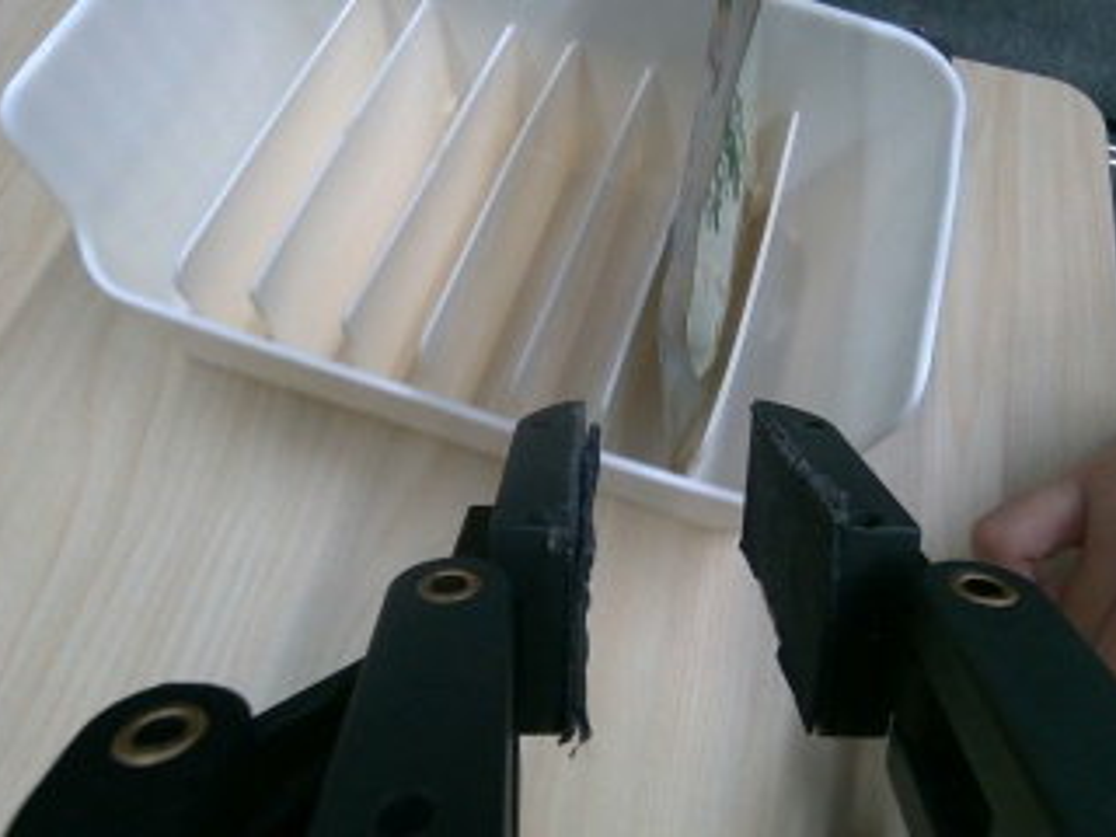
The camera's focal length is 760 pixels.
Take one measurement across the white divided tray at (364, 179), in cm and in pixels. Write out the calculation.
Actual size ≈ 23.2 cm
Edge pixels: (88, 263), (943, 263)
Size in the image = 943 − 88 = 855 px
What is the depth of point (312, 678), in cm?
22.5
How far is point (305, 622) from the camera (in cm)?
23.1
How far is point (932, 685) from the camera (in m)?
0.07
